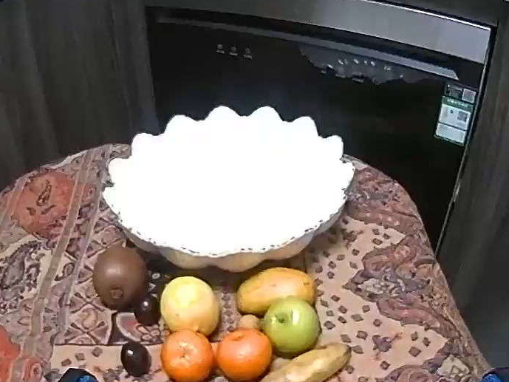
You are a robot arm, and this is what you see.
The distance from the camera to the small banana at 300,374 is 365mm.
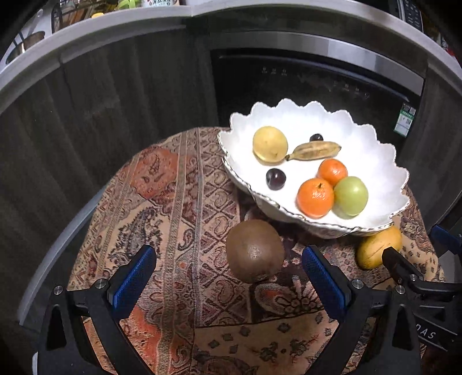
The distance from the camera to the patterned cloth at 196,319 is 143mm.
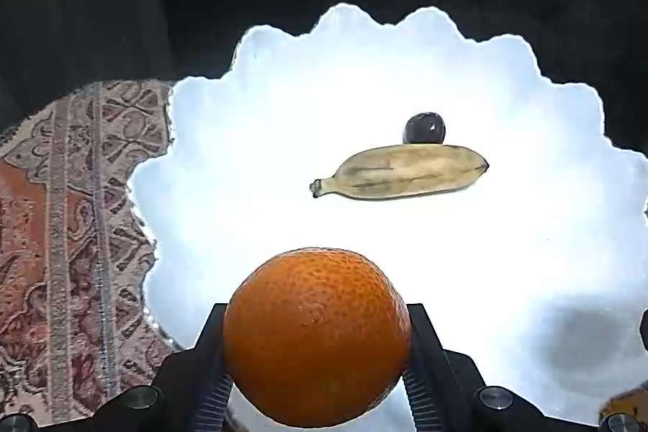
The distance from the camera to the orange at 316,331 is 89mm.
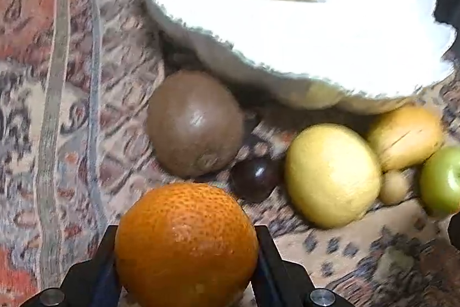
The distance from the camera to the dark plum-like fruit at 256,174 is 190mm.
